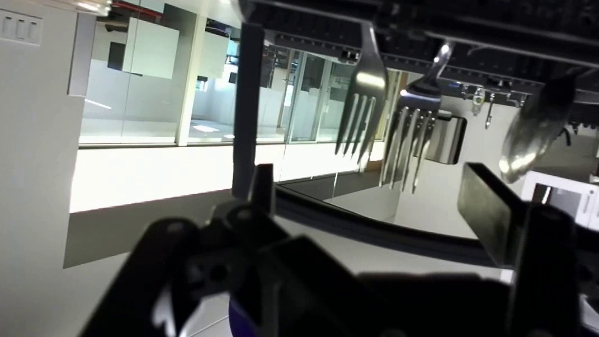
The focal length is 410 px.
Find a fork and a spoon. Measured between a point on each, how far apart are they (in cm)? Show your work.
Fork: pixel (421, 90), depth ≈ 22.7 cm
Spoon: pixel (538, 118), depth ≈ 19.6 cm
Offset in the image plane ≈ 5.0 cm
Depth offset = 22.7 - 19.6 = 3.1 cm
Distance = √(offset in the image plane² + depth offset²) = √(5.0² + 3.1²) = 5.9 cm
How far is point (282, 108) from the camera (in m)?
6.372
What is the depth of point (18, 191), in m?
1.851
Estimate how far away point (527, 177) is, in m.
2.800
